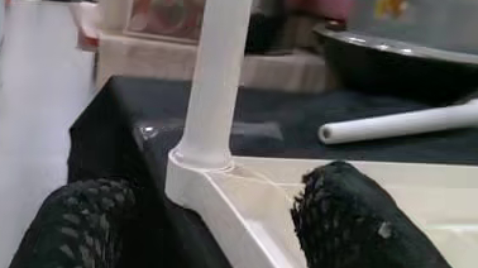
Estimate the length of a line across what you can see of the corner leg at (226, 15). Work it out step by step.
Real size ≈ 3.2 cm
Edges: (203, 12), (248, 19)
Size in the image = √((248 − 203)² + (19 − 12)²) = 46 px
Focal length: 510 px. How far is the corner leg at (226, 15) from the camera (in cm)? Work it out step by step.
Depth = focal length × real size / size in the image = 510 × 3.2 / 46 = 35.5 cm
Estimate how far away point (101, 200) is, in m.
0.089
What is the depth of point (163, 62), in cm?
115.1
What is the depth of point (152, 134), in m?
0.541
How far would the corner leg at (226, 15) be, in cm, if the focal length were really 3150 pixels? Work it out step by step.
Depth = focal length × real size / size in the image = 3150 × 3.2 / 46 = 219.1 cm
